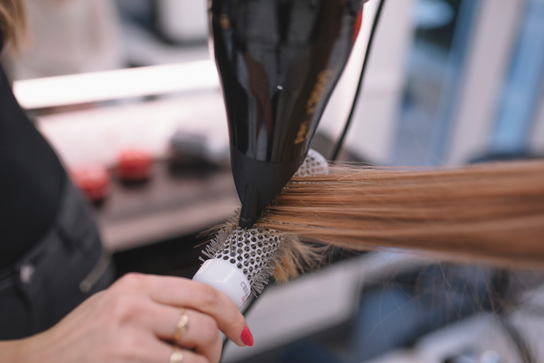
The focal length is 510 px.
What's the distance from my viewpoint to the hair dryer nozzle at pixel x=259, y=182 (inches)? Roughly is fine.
13 in
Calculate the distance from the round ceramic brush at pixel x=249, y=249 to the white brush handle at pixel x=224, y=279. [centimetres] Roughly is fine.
3 cm
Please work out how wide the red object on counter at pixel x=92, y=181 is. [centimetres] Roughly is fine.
7 cm
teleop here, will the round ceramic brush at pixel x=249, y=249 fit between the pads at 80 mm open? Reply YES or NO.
YES
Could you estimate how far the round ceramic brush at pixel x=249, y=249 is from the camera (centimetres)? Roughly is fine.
36 cm
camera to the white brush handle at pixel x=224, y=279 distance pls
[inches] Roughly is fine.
13 in
